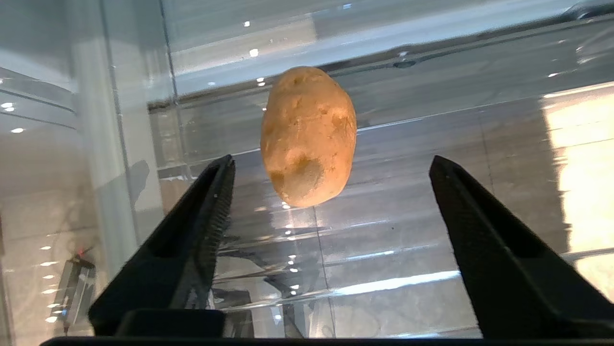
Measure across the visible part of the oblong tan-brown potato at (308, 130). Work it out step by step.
Actual size ≈ 8.6 cm
Endpoints: (302, 206), (314, 67)
Size in pixels = √((314 - 302)² + (206 - 67)²) = 140 px
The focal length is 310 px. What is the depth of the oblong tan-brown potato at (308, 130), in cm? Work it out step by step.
Distance = focal length · actual size / size in pixels = 310 · 8.6 / 140 = 19.0 cm
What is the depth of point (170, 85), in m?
0.29
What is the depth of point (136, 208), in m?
0.21
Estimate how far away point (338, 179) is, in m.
0.19
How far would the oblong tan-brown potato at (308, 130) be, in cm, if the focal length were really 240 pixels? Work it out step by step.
Distance = focal length · actual size / size in pixels = 240 · 8.6 / 140 = 14.7 cm
